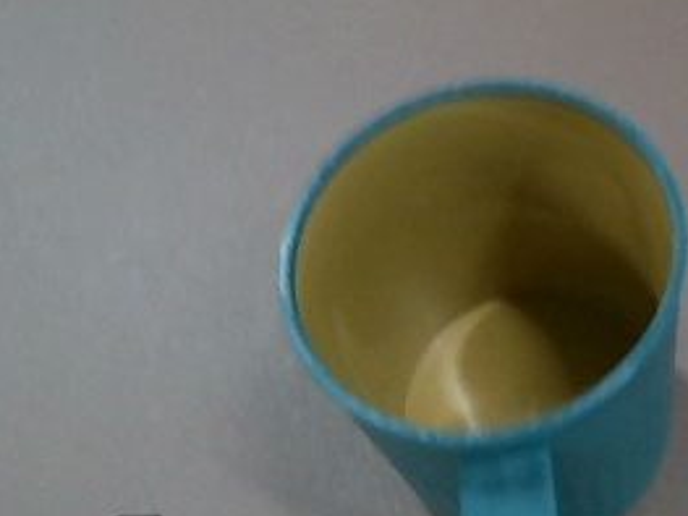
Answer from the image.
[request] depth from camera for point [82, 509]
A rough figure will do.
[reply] 31 cm
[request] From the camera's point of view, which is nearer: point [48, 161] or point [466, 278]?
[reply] point [466, 278]
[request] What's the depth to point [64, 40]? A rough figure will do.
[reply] 41 cm
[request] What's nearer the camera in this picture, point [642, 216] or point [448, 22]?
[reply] point [642, 216]
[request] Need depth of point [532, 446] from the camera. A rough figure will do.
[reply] 18 cm
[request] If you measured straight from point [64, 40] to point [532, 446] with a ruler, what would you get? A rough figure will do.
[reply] 29 cm
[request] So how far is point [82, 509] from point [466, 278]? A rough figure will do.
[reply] 13 cm
